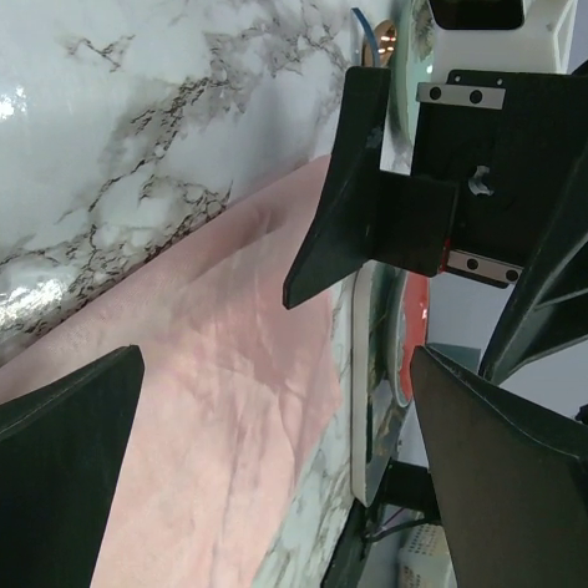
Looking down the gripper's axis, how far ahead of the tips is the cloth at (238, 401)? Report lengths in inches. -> 2.2 inches.
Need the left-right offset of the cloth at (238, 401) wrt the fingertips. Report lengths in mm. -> 26 millimetres to the left.
